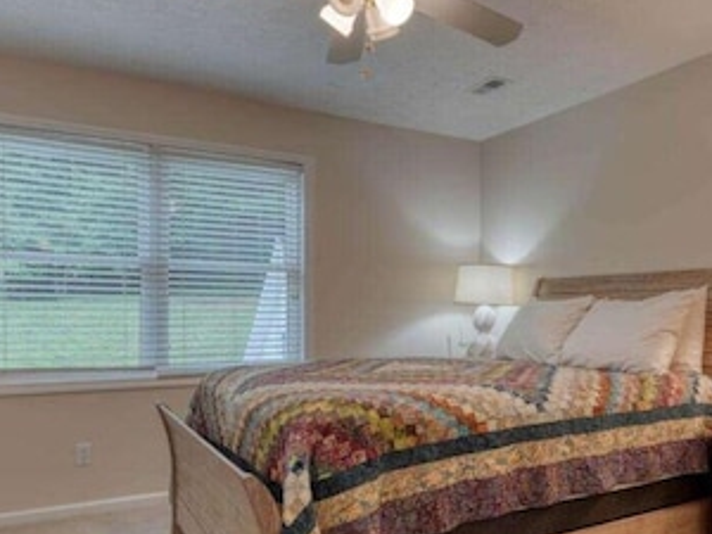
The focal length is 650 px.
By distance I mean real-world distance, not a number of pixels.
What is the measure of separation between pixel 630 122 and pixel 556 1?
3.96 feet

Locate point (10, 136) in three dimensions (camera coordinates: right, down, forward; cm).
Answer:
(-183, -68, 396)

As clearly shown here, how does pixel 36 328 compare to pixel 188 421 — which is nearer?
pixel 188 421

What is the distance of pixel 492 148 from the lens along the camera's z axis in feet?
16.6

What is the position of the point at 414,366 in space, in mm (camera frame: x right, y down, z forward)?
(295, 487, 3104)

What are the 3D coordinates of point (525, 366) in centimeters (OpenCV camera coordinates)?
(85, 50, 313)

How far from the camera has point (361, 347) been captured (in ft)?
15.3

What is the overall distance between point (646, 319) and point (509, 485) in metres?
1.32

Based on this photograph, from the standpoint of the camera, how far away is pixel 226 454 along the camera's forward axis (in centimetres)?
248

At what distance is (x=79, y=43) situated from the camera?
373cm

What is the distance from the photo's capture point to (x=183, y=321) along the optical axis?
426cm

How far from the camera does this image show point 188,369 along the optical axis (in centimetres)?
424

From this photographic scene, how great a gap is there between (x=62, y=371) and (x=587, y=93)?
3.51 metres

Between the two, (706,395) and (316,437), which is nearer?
(316,437)

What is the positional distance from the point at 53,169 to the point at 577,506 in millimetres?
3363

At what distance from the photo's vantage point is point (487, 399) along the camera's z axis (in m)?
2.24

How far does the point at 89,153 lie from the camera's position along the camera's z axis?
13.5 ft

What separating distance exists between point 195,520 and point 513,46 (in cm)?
270

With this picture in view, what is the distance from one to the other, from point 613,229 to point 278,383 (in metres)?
2.34

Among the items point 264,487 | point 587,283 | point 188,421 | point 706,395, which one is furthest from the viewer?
point 587,283

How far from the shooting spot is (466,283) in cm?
459

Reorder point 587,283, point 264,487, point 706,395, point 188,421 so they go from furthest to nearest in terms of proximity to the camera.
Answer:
point 587,283
point 188,421
point 706,395
point 264,487
